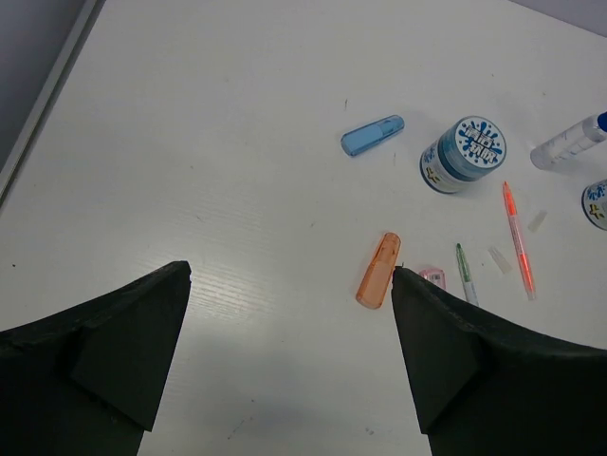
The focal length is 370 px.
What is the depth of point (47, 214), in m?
0.35
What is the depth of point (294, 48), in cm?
45.2
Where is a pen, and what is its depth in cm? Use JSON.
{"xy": [510, 208], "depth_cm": 45.3}
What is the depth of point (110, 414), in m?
0.09
